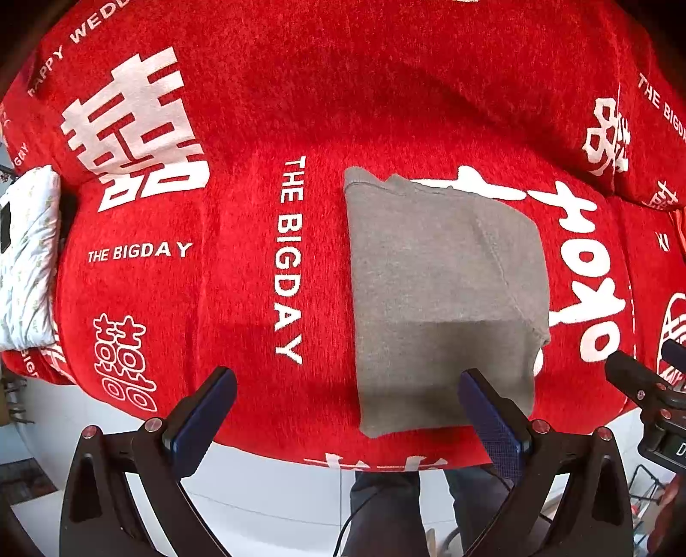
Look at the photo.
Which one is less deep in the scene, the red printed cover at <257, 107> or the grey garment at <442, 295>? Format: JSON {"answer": "grey garment"}
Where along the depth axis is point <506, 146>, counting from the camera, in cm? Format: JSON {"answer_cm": 31.8}
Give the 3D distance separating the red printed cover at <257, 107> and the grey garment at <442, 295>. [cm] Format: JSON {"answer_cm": 35.5}
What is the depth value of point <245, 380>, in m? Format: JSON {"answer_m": 0.306}
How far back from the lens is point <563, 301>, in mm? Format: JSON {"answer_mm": 276}
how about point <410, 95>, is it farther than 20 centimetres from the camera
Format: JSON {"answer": true}
